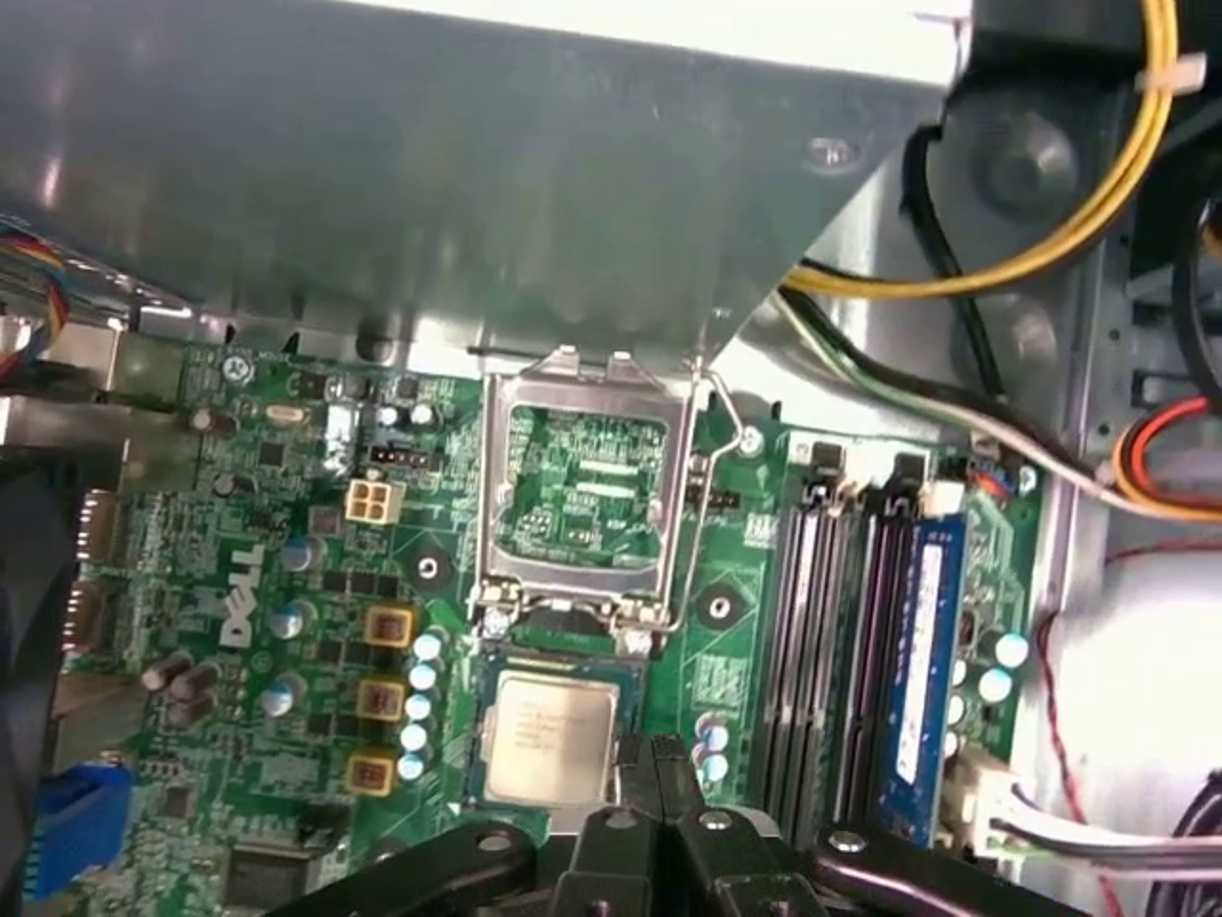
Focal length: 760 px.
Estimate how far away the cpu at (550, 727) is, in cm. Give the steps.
Actual size ≈ 3.3 cm
Edge pixels: (543, 805), (555, 676)
Apparent size = √((555 - 543)² + (805 - 676)²) = 130 px
Distance = focal length × actual size / apparent size = 760 × 3.3 / 130 = 19.3 cm
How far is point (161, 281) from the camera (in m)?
0.166
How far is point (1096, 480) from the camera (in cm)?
18.4
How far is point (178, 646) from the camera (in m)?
0.192
